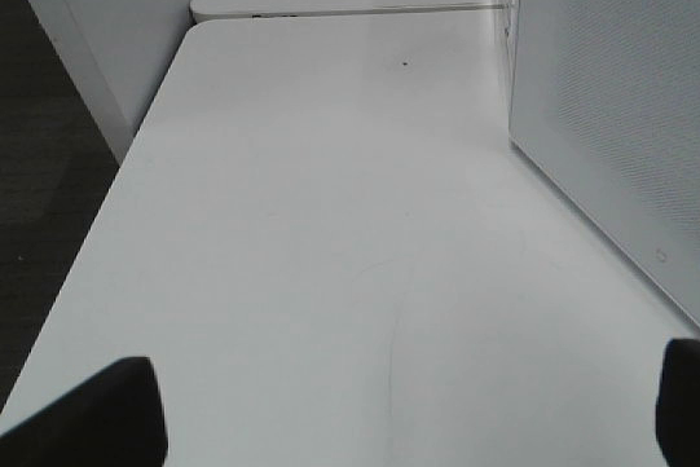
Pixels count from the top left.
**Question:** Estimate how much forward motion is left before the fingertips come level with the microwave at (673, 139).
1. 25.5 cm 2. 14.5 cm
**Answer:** 1. 25.5 cm

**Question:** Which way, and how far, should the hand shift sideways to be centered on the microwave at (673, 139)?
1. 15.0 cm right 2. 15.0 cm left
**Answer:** 1. 15.0 cm right

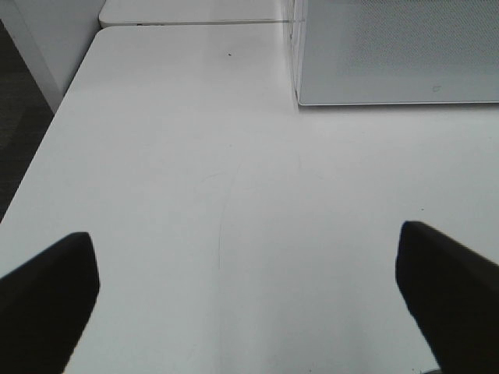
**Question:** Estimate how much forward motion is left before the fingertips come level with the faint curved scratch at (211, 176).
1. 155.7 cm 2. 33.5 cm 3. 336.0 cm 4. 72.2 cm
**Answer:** 2. 33.5 cm

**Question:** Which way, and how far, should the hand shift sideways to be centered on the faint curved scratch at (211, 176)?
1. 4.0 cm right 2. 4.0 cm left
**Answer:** 2. 4.0 cm left

